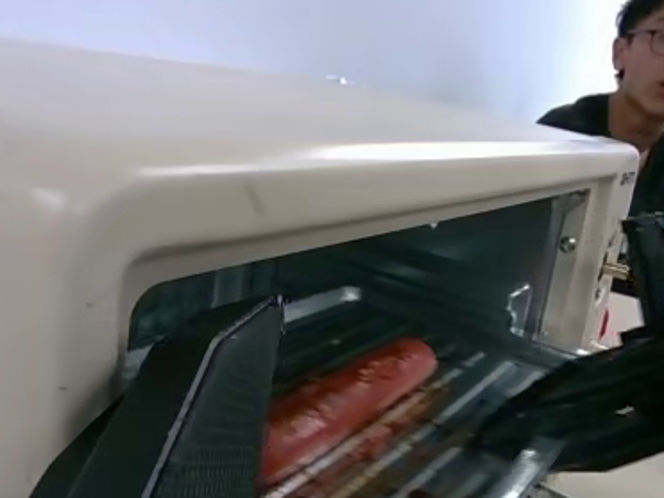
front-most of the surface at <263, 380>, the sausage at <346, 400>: surface at <263, 380>
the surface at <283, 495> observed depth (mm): 208
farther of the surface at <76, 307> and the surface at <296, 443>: surface at <296, 443>
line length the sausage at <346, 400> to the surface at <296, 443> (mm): 28
